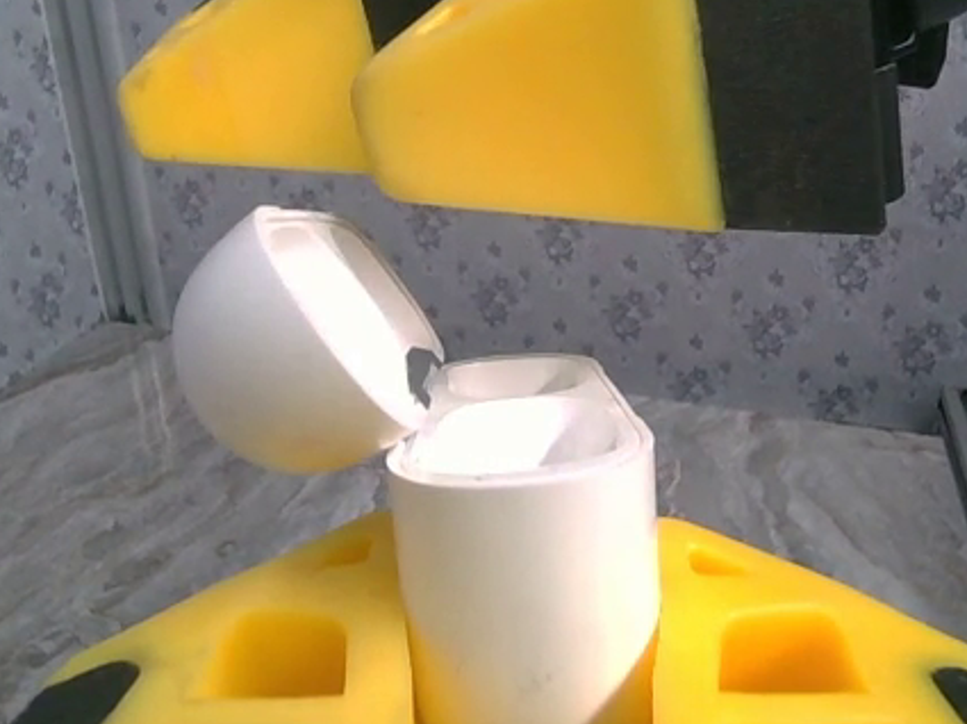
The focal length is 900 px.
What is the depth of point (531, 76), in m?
0.089
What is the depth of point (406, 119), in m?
0.089
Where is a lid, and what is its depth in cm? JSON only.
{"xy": [308, 354], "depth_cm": 7.5}
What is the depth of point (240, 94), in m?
0.174
